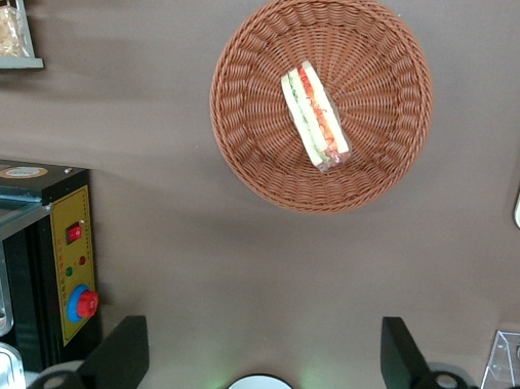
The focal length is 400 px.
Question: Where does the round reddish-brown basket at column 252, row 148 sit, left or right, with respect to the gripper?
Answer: Left.

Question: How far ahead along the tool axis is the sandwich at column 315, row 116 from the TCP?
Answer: About 0.349 m.

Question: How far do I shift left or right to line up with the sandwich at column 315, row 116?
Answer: 0.037 m to the right.

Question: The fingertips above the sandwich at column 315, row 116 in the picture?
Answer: No.

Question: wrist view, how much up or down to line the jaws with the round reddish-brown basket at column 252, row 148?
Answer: 0.050 m up.

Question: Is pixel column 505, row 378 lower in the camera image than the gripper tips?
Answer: Yes.

